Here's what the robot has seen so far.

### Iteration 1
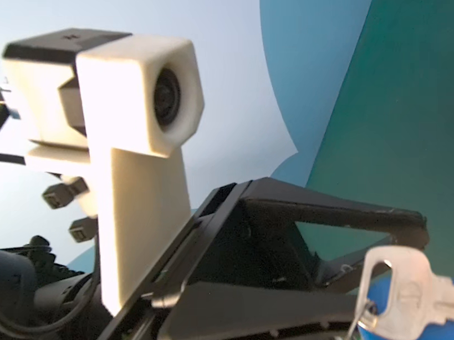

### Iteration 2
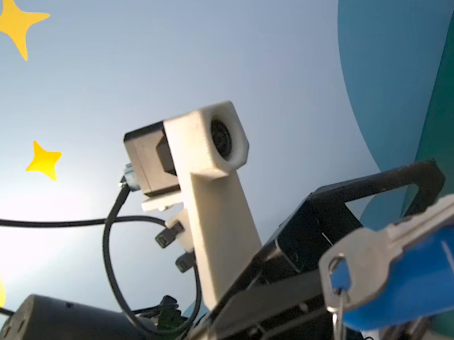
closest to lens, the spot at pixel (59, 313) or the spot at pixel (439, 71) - The spot at pixel (59, 313).
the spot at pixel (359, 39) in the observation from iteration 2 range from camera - 639 mm.
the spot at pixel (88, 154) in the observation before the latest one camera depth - 155 mm.
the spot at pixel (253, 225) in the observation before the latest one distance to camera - 167 mm.
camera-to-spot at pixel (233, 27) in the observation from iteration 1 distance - 657 mm.
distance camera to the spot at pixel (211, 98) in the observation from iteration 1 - 686 mm.
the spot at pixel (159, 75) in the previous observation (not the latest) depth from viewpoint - 127 mm.
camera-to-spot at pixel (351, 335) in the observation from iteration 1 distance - 109 mm.
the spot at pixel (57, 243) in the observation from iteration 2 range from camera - 760 mm.
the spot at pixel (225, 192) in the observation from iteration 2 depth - 189 mm.
